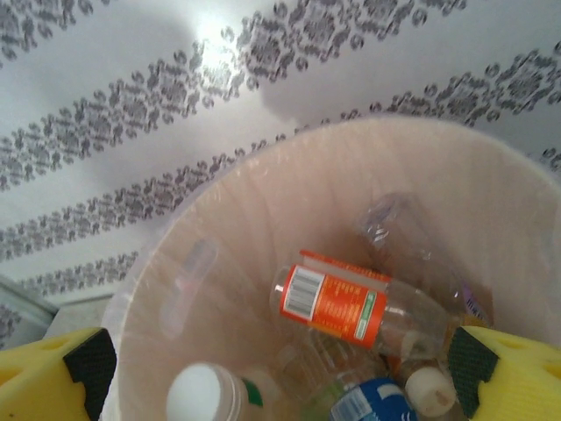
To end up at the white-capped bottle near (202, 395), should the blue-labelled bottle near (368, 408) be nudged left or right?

left

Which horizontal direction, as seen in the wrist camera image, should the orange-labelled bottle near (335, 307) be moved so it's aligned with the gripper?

left

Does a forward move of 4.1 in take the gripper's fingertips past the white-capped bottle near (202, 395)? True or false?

true

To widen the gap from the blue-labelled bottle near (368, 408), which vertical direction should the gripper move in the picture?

up

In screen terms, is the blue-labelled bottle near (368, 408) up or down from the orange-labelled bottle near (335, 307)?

down

